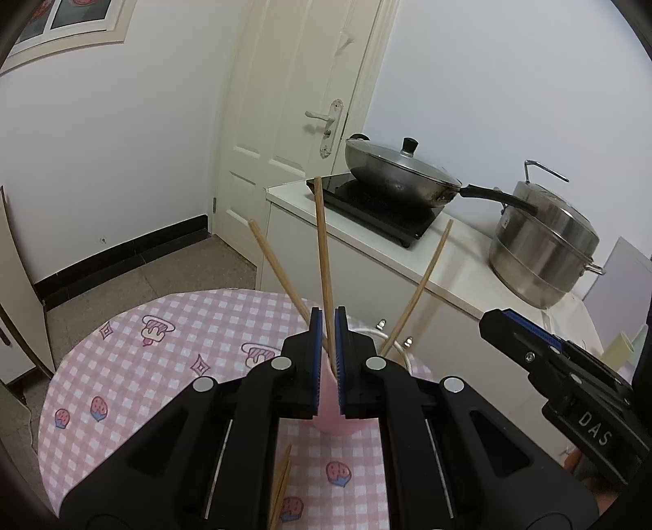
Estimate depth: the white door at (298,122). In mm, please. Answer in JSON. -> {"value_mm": 1006}
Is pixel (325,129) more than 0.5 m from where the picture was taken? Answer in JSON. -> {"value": true}
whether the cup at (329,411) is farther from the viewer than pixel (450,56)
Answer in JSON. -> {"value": false}
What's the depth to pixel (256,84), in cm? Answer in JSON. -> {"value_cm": 104.3}
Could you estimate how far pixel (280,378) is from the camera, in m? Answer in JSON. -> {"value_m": 0.073}
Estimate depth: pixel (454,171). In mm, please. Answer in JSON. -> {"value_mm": 738}
